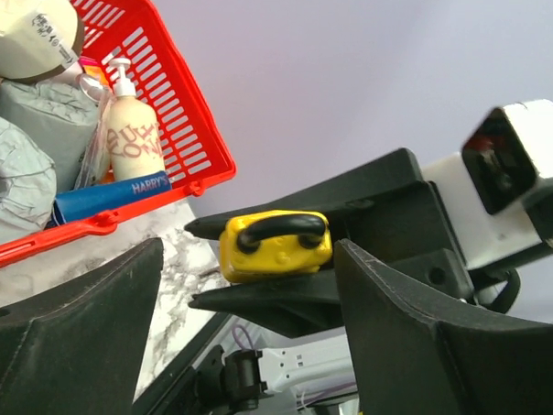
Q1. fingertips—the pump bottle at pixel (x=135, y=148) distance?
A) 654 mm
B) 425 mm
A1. B

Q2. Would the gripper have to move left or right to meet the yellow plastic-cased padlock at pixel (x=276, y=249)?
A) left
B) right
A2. B

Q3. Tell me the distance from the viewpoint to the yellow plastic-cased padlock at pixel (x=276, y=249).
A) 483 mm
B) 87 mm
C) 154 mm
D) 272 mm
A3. C

